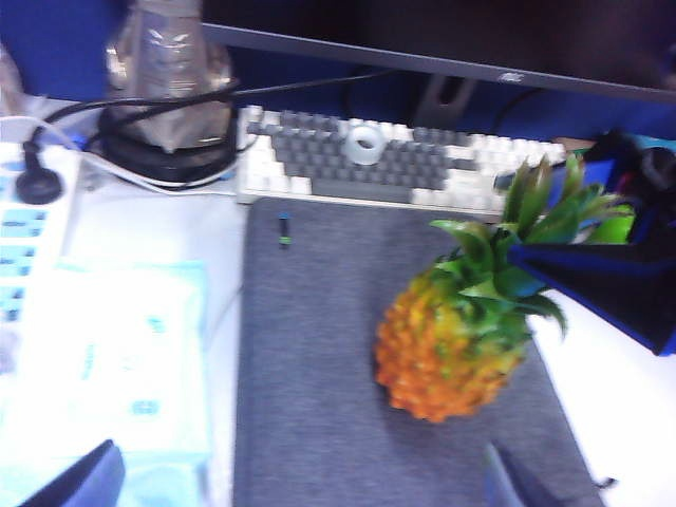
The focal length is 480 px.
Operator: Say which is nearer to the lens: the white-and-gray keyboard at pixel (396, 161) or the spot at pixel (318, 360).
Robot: spot at pixel (318, 360)
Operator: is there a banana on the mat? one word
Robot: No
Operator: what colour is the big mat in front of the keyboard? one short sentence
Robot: The mat is dark gray.
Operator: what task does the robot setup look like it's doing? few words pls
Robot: Picking up or placing a pineapple
